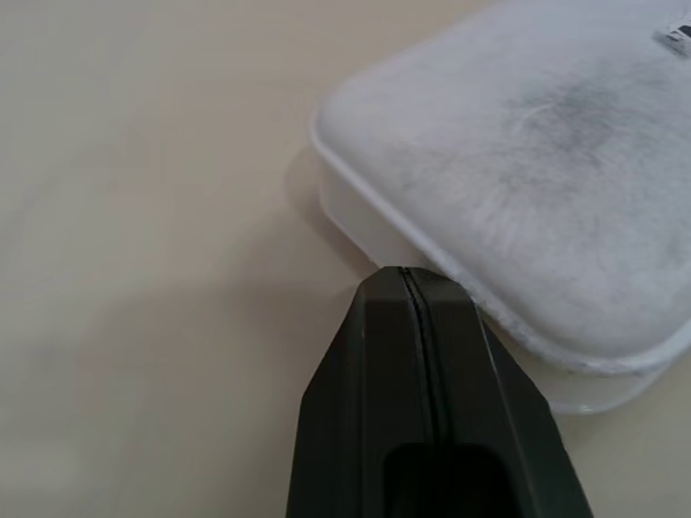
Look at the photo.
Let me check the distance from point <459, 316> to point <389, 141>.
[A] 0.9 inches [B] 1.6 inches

[B]

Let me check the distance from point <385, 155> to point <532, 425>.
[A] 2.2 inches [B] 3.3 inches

[A]

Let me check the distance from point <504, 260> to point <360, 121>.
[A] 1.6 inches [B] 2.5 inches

[A]

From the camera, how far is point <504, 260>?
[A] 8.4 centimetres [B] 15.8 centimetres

[A]

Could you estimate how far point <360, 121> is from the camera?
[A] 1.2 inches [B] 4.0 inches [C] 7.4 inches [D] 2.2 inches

[B]

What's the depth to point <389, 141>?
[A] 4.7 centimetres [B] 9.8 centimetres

[B]

